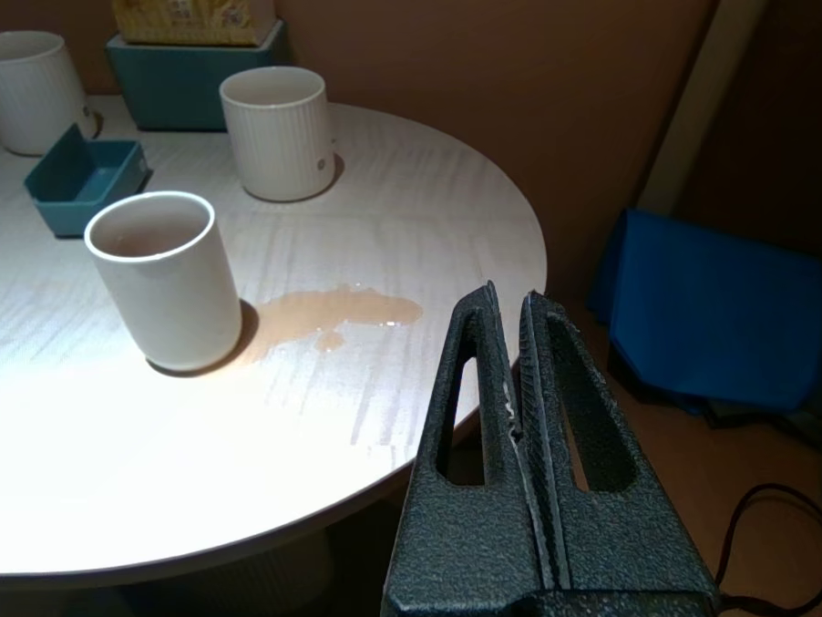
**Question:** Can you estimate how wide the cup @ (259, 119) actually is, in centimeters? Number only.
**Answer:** 8.6

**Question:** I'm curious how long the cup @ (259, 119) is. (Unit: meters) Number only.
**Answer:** 0.129

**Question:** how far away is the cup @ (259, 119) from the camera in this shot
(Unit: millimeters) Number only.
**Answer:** 496

